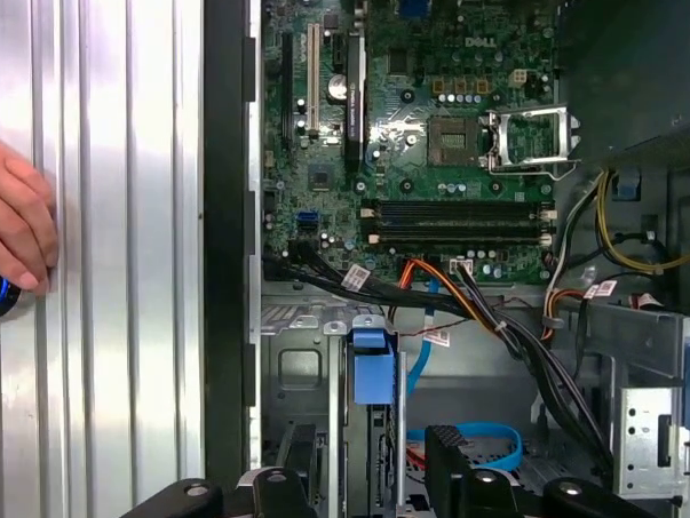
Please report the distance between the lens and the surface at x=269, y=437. 38.8 centimeters.
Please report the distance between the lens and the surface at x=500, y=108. 38.4 centimeters.
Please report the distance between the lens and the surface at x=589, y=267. 39.4 centimeters.
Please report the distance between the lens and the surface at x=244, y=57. 22.5 centimeters.
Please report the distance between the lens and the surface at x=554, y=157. 36.5 centimeters.
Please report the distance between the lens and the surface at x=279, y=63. 37.3 centimeters.
